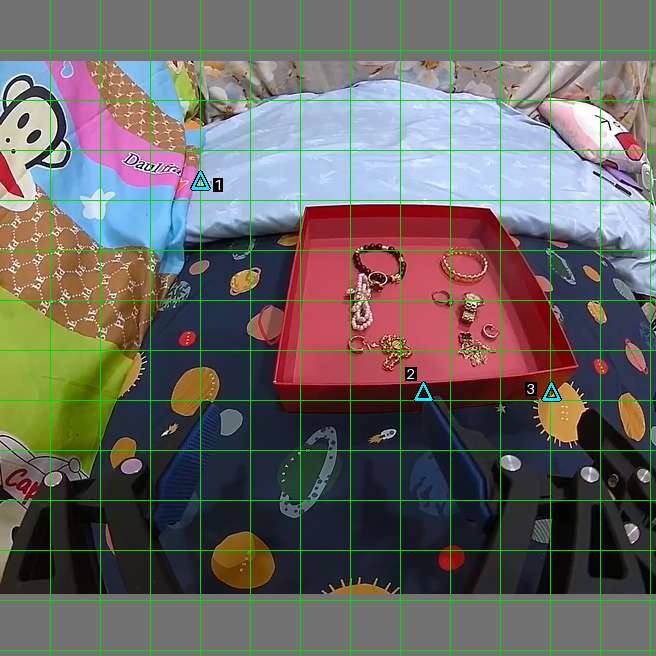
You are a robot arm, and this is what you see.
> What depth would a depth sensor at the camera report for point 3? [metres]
Approximately 0.215 m.
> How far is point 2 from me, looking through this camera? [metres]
It's about 0.204 m away.
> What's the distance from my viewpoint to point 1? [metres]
Its depth is about 0.456 m.
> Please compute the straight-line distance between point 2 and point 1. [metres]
Estimated: 0.485 m.
